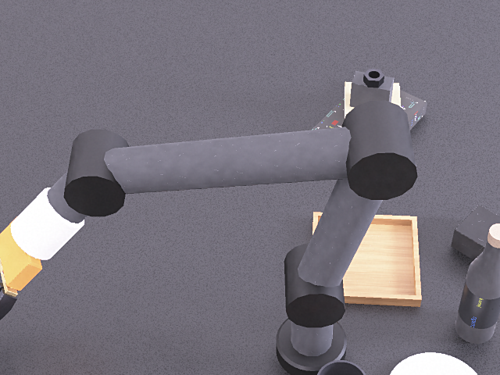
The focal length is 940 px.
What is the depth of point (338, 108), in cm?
176.8
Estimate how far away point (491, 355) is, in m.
1.429
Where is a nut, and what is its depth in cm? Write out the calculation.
Location: (373, 78)
Opposite edges: (363, 78), (383, 78)
Size in the image = 383 - 363 = 20 px
Actual size ≈ 3.6 cm
Distance = focal length · actual size / size in the image = 940 · 3.6 / 20 = 169.2 cm
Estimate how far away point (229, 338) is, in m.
1.459
